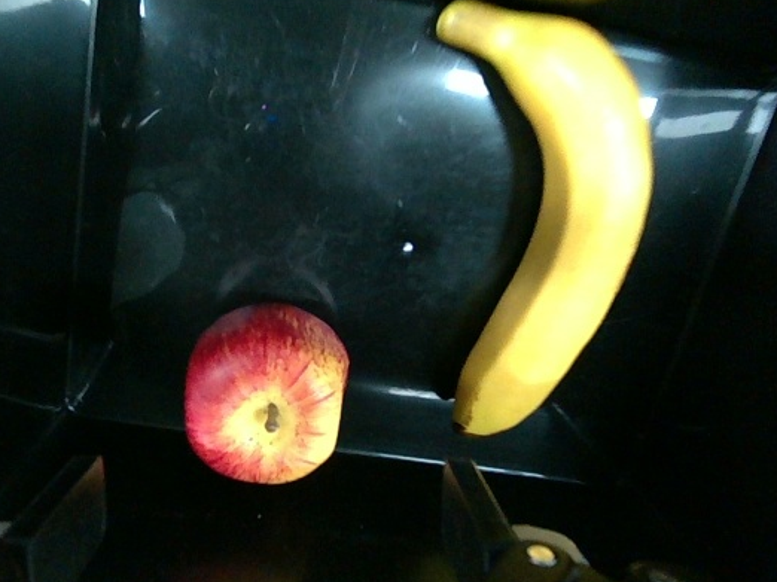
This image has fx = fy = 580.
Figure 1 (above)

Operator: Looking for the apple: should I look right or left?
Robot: left
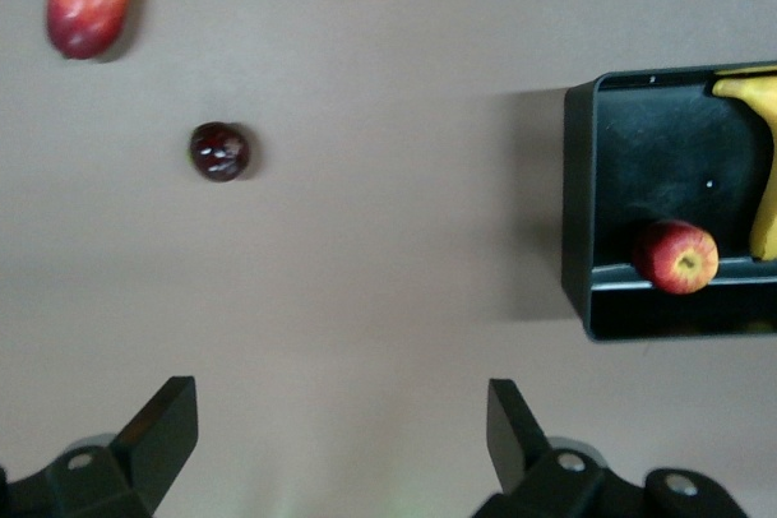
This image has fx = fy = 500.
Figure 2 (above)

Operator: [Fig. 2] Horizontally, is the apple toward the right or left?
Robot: right
